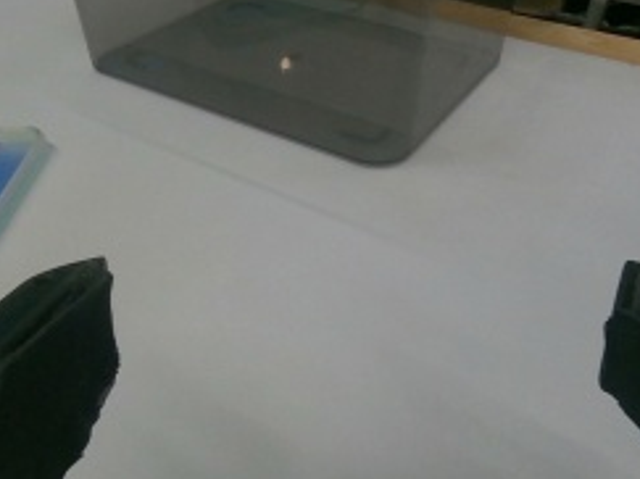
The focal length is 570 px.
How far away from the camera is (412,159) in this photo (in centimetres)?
29.1

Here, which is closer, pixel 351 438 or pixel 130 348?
pixel 351 438

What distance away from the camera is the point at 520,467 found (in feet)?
0.56

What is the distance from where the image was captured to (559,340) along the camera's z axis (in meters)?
0.21

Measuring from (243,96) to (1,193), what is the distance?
12.8cm

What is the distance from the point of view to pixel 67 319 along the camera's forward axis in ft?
0.24

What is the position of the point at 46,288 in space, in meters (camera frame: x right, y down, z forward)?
(-0.038, 0.007, 0.076)

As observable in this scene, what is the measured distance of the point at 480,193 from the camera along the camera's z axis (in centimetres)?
27.1

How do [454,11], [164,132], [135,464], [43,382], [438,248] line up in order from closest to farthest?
[43,382] < [135,464] < [438,248] < [454,11] < [164,132]

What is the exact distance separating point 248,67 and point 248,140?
0.04m

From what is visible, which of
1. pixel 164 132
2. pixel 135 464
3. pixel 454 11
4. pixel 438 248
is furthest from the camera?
pixel 164 132

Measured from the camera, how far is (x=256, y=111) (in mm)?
304

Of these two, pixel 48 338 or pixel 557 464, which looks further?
pixel 557 464

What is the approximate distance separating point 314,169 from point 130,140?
0.10 metres

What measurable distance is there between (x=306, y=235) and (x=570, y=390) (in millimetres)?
118

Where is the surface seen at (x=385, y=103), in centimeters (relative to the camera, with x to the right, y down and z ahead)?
(3.0, -6.2, 26.4)

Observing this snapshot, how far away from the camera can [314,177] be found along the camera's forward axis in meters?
0.28

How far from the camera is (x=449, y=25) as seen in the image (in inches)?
10.62

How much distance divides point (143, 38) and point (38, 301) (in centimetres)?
28.2

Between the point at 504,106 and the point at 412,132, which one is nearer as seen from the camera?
the point at 412,132

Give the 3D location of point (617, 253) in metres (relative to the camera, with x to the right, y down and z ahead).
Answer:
(0.123, 0.006, 0.241)

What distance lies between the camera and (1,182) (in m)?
0.27

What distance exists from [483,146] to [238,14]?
139mm
